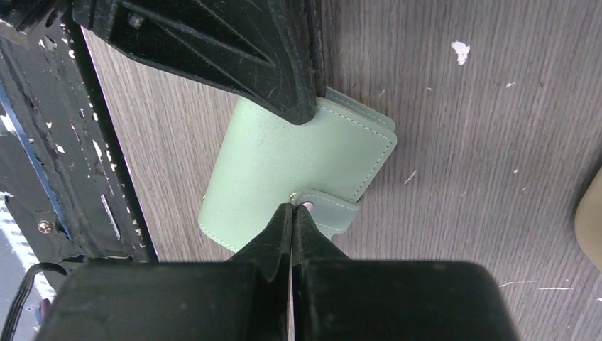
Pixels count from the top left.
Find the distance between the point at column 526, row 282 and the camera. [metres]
0.182 m.
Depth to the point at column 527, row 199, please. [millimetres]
159 mm.
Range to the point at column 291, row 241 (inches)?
3.9 in.
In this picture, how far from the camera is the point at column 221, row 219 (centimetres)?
17.2 cm.
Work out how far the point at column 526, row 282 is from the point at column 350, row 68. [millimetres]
164 mm.
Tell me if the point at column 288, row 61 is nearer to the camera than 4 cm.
Nope.
